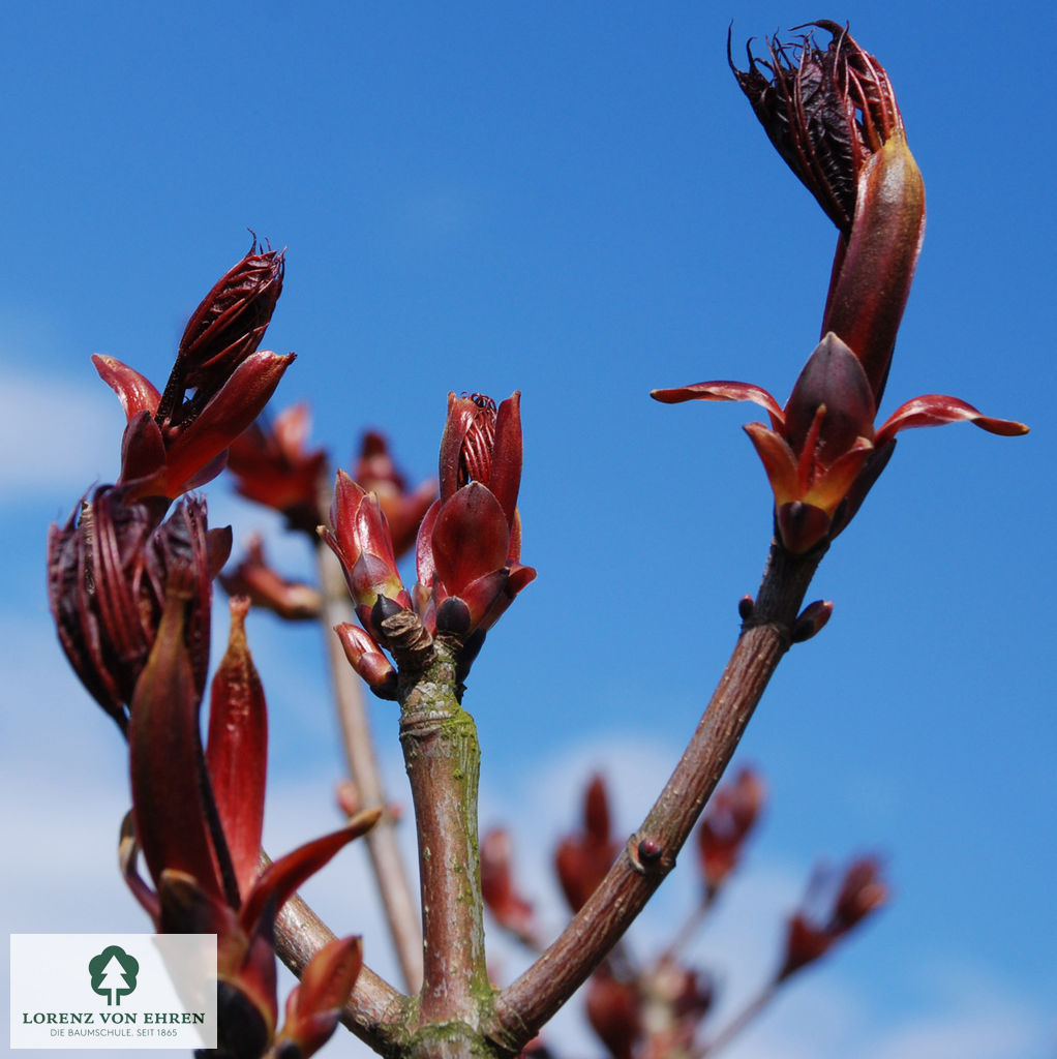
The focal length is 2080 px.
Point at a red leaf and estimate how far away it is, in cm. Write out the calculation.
Position in the image: (239, 751)
Endpoints: (235, 599), (244, 899)
Apparent size = sqrt((244 - 235)**2 + (899 - 599)**2) = 300 px
Actual size ~ 2.3 cm
Depth = focal length * actual size / apparent size = 2080 * 2.3 / 300 = 15.9 cm
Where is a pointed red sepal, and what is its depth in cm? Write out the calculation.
Position in the image: (170, 756)
Endpoints: (173, 578), (179, 871)
Apparent size = sqrt((179 - 173)**2 + (871 - 578)**2) = 293 px
Actual size ~ 2.2 cm
Depth = focal length * actual size / apparent size = 2080 * 2.2 / 293 = 15.6 cm
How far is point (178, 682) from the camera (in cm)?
15.3
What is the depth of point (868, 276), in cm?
19.0
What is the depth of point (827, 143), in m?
0.201
